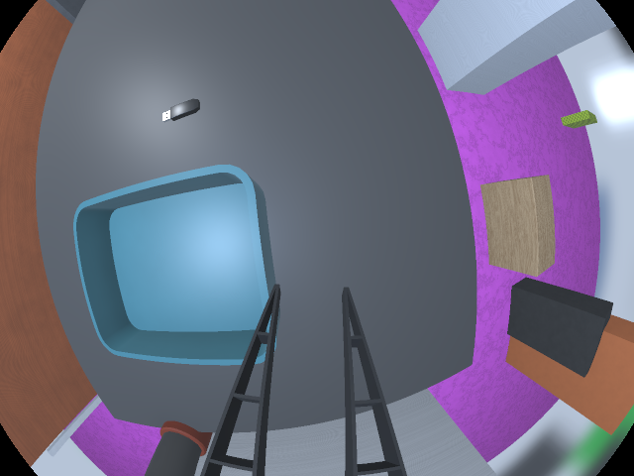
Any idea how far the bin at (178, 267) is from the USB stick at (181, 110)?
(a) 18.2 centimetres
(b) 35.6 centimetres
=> a
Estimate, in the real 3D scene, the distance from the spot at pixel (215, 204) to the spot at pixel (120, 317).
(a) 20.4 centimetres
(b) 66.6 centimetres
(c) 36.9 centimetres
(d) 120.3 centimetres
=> a
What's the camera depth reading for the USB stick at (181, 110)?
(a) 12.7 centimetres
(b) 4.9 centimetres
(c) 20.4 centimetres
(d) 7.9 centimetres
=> c
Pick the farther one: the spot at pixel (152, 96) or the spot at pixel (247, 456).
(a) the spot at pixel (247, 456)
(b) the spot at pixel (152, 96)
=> a
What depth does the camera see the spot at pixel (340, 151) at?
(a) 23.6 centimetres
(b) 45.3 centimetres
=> a
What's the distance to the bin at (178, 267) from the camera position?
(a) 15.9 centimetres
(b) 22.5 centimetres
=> b
